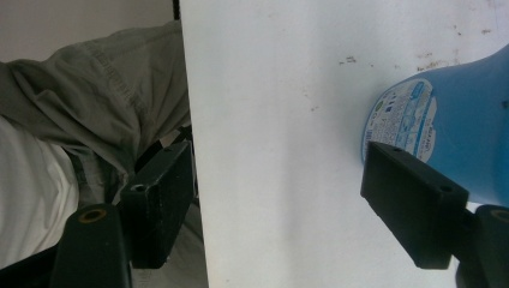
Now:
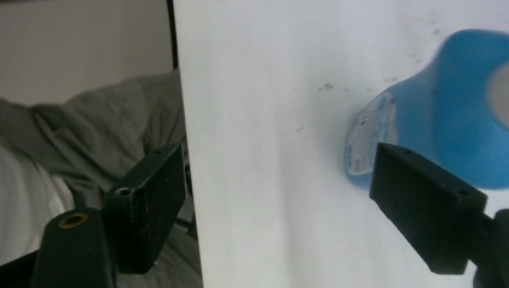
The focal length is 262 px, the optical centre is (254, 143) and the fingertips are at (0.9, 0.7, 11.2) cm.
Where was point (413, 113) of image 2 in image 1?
[461, 118]
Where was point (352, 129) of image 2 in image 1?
[374, 112]
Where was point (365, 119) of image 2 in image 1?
[392, 105]
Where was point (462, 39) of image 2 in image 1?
out of view
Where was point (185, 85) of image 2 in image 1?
[188, 50]
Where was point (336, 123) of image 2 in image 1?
[356, 103]
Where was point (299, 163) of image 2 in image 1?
[311, 146]
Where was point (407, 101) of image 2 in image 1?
[454, 100]
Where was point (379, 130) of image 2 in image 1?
[411, 125]
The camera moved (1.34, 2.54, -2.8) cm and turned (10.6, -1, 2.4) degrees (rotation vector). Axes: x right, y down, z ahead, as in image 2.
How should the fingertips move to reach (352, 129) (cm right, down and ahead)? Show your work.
In image 1: (374, 112)
Lens distortion: small
Without the rotation = (374, 112) rotated by (-10.6, 1, -2.4) degrees = (378, 155)
Disparity in x = 378 - 352 = 26 px
Pixels from centre = 378 - 254 = 124 px
Depth = (focal length × move right - pixels from centre × move ahead) / disparity = (262 × 1.34 - 124 × (-2.8)) / 26 = (351.08 - (-347.2)) / 26 = 698.28 / 26 = 26.9 cm
Right of the camera = (x - centre x) × depth / focal length = (352 - 254) × 26.9 / 262 = 10.1 cm
Down from the camera = (y - centre y) × depth / focal length = (129 - 143) × 26.9 / 262 = -1.4 cm
From the fingertips = (right, down, depth) - fingertips = (10.1, -1.4, 26.9) - (0.9, 0.7, 11.2) = (9.2, -2.1, 15.7) cm
If I closed now, would that point be between the fingertips? no
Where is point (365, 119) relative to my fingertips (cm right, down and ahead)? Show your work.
In image 1: (392, 105)
Lens distortion: small
Without the rotation = (392, 105) rotated by (-10.6, 1, -2.4) degrees = (396, 148)
Disparity in x = 396 - 365 = 31 px
Pixels from centre = 396 - 254 = 142 px
Depth = (focal length × move right - pixels from centre × move ahead) / disparity = (262 × 1.34 - 142 × (-2.8)) / 31 = (351.08 - (-397.6)) / 31 = 748.68 / 31 = 24.2 cm
Right of the camera ≈ 10.4 cm
Down from the camera ≈ -2.3 cm
From the fingertips = (right, down, depth) - fingertips = (10.4, -2.3, 24.2) - (0.9, 0.7, 11.2) = (9.5, -3.0, 13.0) cm
If I closed now, would that point be between the fingertips? no
